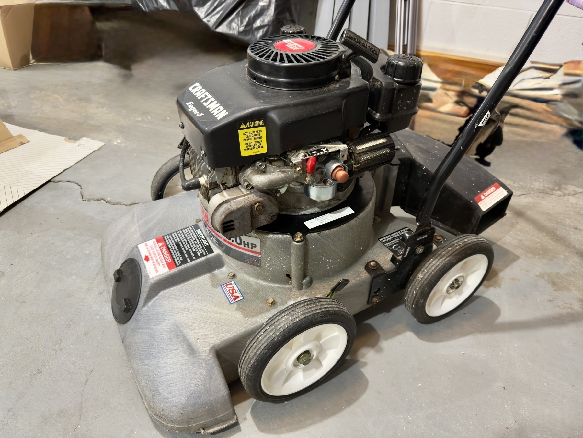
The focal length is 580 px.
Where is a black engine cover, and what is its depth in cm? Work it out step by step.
Pixel: (265, 115)
Edge pixels: (180, 120), (366, 106)
Apparent size = sqrt((366 - 180)^2 + (120 - 106)^2) = 187 px
Physical size: about 26.4 cm
Depth = focal length * physical size / apparent size = 580 * 26.4 / 187 = 81.9 cm
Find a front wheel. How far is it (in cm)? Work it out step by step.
Pixel: (296, 348)
Edge pixels: (245, 388), (347, 310)
Apparent size = sqrt((347 - 245)^2 + (388 - 310)^2) = 128 px
Physical size: about 20.0 cm
Depth = focal length * physical size / apparent size = 580 * 20.0 / 128 = 90.6 cm
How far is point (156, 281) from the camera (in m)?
0.970
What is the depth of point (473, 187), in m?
1.106
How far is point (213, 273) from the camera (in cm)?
100.1
